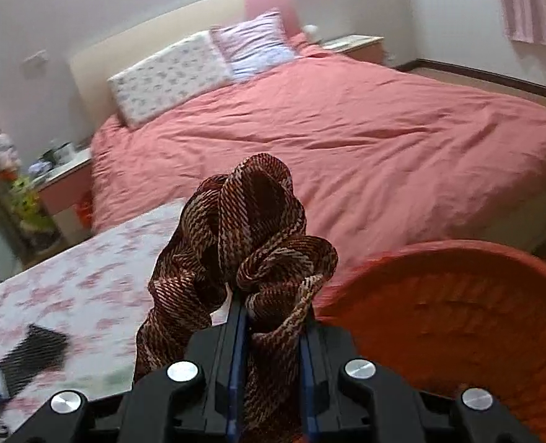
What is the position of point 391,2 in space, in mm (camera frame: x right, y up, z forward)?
(949, 1726, 2575)

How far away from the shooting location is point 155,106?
1.99 metres

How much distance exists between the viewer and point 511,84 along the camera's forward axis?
217.7 cm

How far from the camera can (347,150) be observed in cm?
108.8

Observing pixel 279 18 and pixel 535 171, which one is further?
pixel 279 18

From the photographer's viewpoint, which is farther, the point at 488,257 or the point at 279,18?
the point at 279,18

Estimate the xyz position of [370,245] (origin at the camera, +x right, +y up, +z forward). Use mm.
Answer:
(189, -48, 730)

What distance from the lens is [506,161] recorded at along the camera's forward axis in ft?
2.65

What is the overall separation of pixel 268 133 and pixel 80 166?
3.940ft

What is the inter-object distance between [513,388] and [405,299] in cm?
17.5

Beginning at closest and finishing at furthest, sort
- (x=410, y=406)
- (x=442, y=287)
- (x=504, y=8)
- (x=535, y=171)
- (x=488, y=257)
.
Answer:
(x=410, y=406) < (x=488, y=257) < (x=442, y=287) < (x=535, y=171) < (x=504, y=8)

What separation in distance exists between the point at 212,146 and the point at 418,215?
90.5 centimetres

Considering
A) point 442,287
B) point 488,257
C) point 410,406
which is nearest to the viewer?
point 410,406

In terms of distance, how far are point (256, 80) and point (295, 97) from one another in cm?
48.8

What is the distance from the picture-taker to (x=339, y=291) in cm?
34.2

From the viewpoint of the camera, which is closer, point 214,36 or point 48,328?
point 48,328

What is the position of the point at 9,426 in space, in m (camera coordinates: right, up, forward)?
(-0.261, -0.209, 0.273)

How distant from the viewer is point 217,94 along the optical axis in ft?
6.60

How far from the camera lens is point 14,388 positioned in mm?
316

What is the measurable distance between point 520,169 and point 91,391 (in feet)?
3.13

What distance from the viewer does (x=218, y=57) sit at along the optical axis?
6.828 feet

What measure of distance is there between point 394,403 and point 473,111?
1.20 meters

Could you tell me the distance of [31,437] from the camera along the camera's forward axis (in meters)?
0.05
